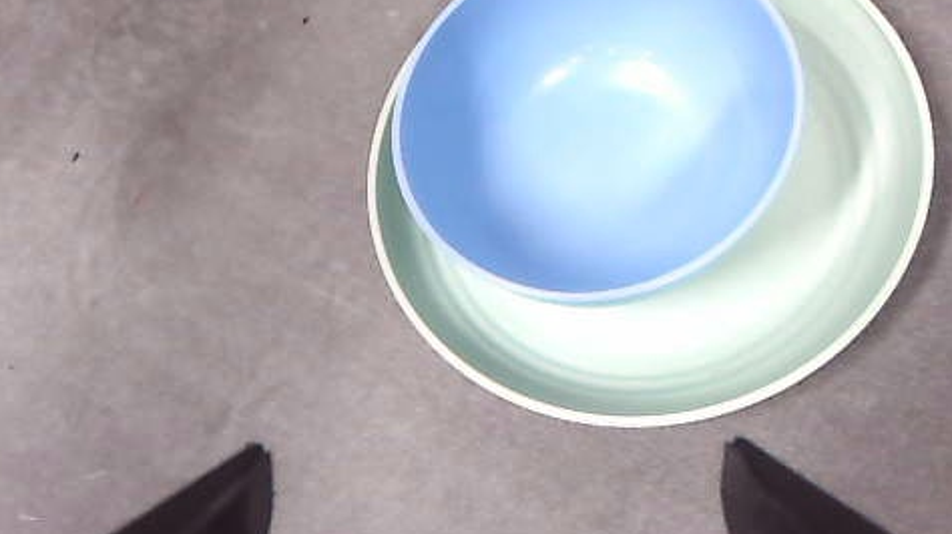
> Pushed sideways the long way to the frame's border, which border does the green plate at <718, 342> hit, right or left?
Left
> If arms enter from the left and right edges of the photo and the nearer arm always does the grasp, should the right arm take the green plate at <718, 342>?
Yes
